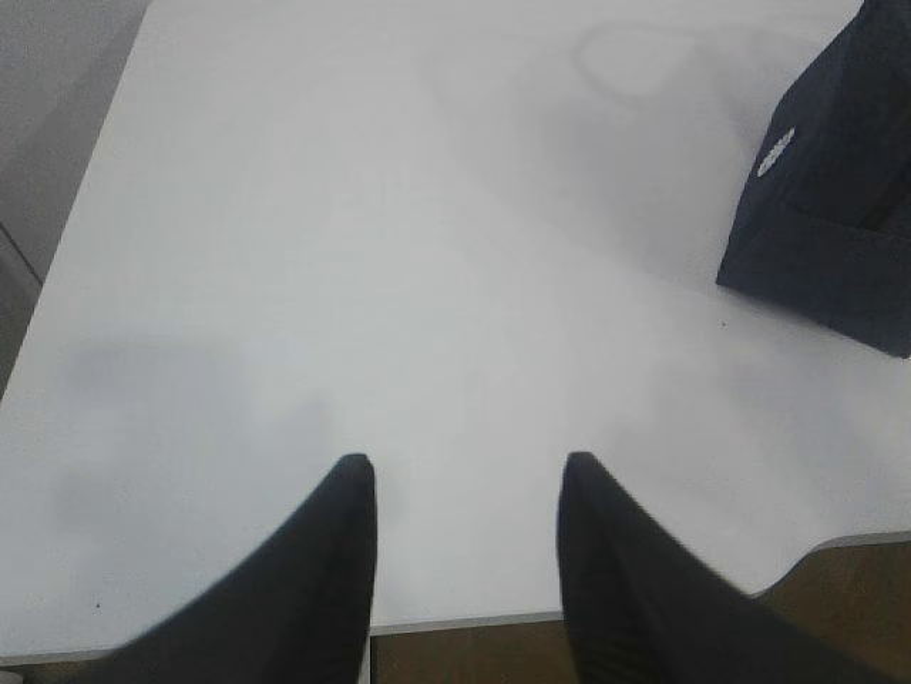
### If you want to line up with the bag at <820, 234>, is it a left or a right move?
Right, that's it.

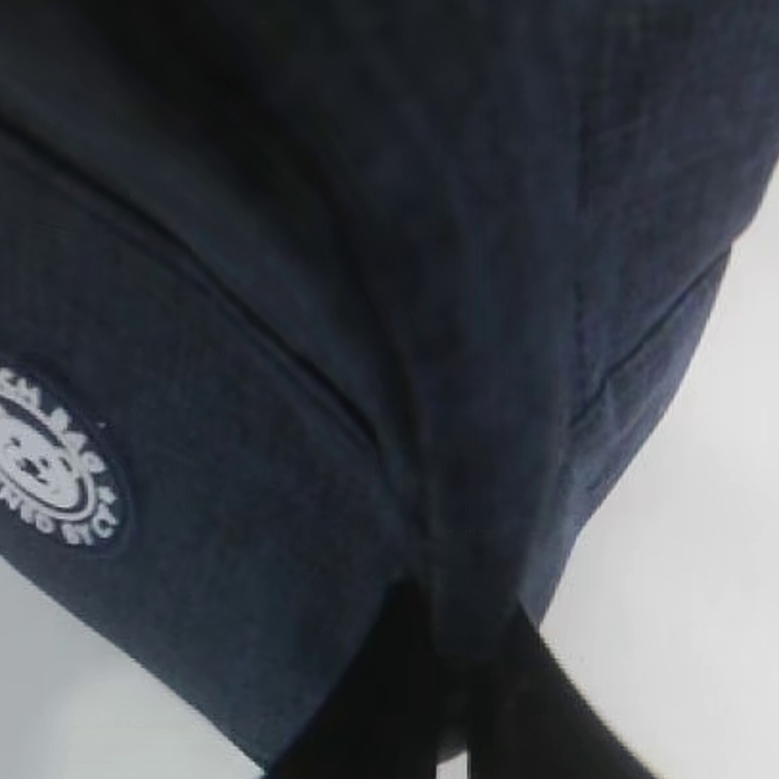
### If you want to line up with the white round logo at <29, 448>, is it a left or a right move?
Left, that's it.

